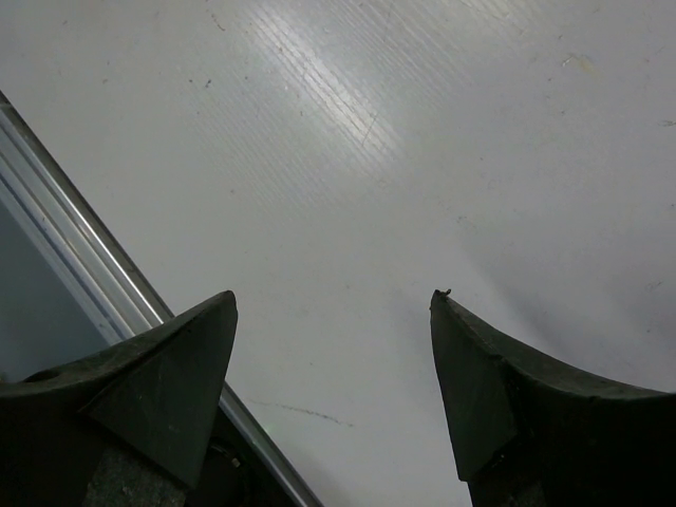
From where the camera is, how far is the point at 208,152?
11.83 inches

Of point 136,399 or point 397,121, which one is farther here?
point 397,121

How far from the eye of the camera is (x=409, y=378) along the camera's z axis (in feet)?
0.899

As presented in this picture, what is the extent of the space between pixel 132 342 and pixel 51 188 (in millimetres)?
392

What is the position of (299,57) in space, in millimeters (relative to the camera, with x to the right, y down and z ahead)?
(-28, -117, 249)

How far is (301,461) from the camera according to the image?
345mm

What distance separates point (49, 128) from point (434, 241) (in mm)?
369

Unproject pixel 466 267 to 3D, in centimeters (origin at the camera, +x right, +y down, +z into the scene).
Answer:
(6.8, 0.9, 23.6)

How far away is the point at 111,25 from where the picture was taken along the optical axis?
31.1 cm

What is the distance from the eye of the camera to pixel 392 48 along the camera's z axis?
0.223 m

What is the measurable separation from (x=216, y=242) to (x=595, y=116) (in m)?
0.258

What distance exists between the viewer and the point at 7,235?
458 millimetres

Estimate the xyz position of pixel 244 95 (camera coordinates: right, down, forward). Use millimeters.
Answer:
(-67, -103, 274)

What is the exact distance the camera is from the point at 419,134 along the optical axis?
229 mm

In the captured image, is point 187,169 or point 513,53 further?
point 187,169

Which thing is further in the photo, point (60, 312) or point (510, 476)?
point (60, 312)

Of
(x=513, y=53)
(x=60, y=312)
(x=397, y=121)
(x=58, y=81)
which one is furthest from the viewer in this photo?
(x=60, y=312)

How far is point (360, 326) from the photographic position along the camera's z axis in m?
0.280

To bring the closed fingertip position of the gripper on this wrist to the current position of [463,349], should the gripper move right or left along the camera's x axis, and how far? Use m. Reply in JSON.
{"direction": "right", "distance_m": 0.035}

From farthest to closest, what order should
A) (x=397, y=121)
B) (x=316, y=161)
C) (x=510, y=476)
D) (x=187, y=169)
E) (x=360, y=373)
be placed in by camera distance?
(x=187, y=169) → (x=360, y=373) → (x=316, y=161) → (x=397, y=121) → (x=510, y=476)

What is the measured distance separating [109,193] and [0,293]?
0.921 ft

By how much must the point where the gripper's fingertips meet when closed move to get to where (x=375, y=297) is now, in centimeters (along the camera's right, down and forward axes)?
(2.4, 1.1, 11.9)

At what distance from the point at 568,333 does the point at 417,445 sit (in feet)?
0.432

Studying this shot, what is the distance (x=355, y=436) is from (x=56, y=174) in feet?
1.199

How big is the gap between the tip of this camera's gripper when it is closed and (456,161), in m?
0.119

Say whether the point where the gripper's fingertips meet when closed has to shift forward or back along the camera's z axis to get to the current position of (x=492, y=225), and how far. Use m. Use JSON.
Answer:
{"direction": "forward", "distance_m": 0.074}

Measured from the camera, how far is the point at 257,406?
35.1cm
